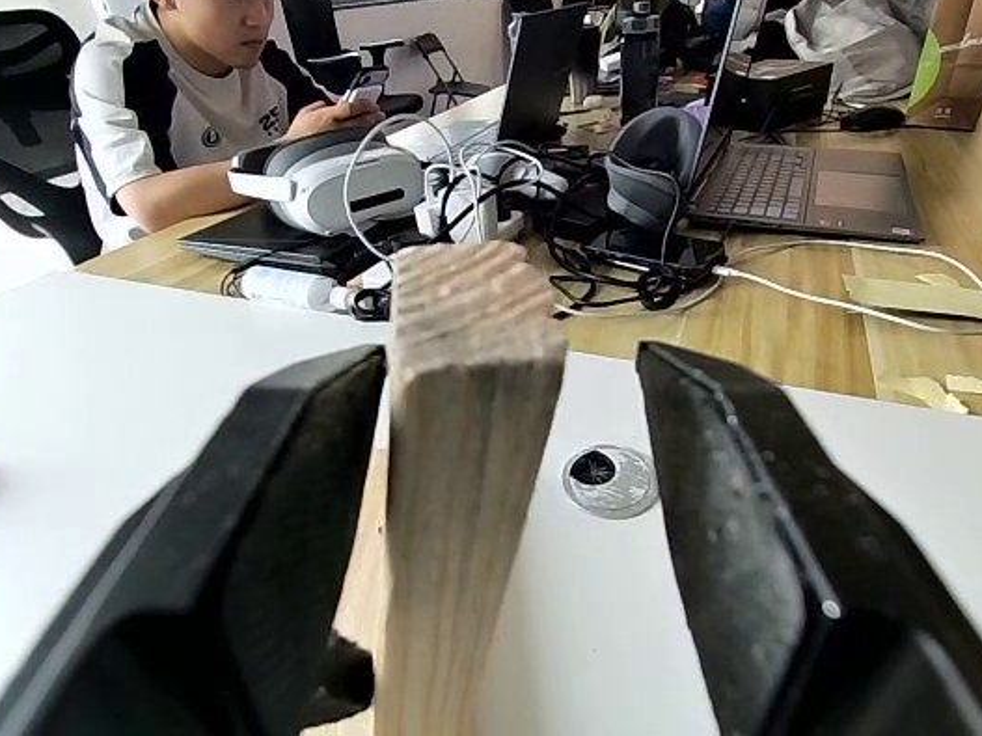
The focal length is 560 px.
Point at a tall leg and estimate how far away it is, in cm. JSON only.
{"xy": [466, 550], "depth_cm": 10.0}
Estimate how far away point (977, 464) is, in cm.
32.6
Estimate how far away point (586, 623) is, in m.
0.27
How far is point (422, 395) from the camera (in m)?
0.08
